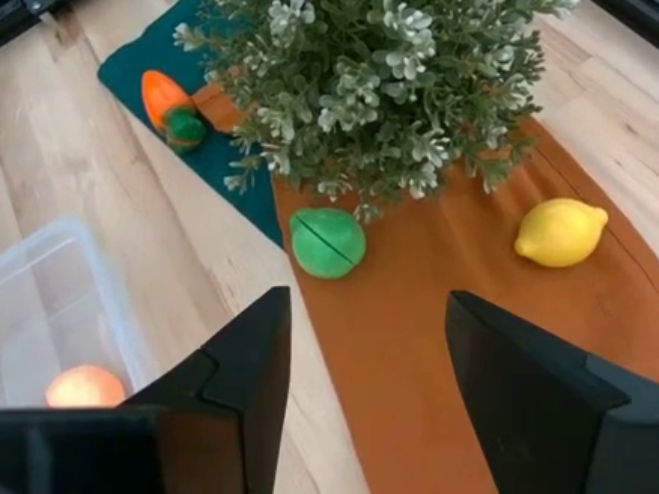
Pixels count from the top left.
How far are you from the plant at <373, 56>? Measure from the fingertips. (in m) No need to be exact. Just the number. 0.14
